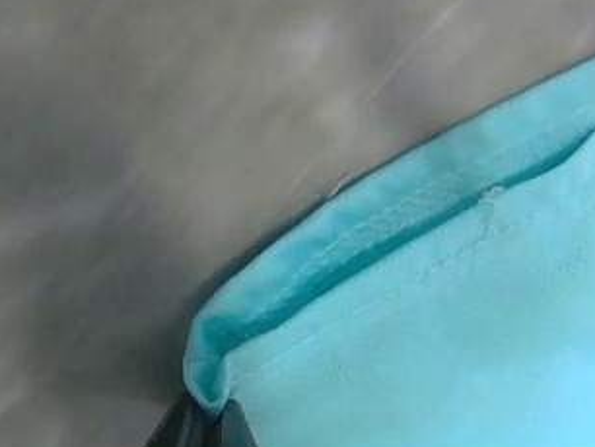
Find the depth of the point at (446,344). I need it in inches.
6.6
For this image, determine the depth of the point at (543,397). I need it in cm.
18.1
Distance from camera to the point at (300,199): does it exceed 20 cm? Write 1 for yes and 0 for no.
0
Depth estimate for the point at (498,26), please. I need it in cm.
14.7
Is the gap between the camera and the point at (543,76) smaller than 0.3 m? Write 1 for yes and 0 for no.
1
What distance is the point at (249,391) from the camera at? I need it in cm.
15.5
